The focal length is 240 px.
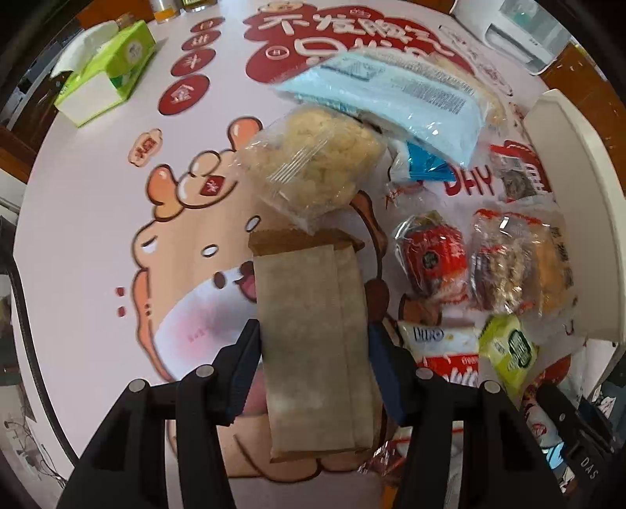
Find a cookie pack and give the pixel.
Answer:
(520, 262)

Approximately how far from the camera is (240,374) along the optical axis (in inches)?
3.23

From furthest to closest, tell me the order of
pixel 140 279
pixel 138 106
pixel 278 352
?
pixel 138 106, pixel 140 279, pixel 278 352

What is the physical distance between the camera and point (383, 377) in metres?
0.088

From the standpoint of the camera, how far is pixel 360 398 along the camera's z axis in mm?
105

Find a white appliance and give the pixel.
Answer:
[524,31]

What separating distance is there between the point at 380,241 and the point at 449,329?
0.071m

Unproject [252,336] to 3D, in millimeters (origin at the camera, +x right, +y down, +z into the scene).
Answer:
(-26, 32, 101)

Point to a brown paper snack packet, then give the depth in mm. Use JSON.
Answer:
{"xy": [313, 345], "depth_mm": 112}

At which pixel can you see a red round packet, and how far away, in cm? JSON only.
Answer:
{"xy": [434, 258], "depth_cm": 11.5}

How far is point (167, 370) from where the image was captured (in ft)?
0.415

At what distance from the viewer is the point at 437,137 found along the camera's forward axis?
0.110m

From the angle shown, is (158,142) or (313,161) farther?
(158,142)

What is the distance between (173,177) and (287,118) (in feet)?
0.302

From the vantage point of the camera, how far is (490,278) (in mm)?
122

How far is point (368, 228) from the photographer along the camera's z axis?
0.490 ft

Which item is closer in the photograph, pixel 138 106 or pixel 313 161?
pixel 313 161

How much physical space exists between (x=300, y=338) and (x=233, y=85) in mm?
217

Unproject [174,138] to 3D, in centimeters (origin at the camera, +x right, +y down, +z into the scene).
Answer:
(-11.2, -10.4, 15.4)

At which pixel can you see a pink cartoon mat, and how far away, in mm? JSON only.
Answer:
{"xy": [117, 234], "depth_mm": 138}

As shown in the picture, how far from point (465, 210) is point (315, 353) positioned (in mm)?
153

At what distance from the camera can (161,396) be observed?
0.064m

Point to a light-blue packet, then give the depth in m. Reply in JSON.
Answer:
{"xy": [391, 93], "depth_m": 0.122}
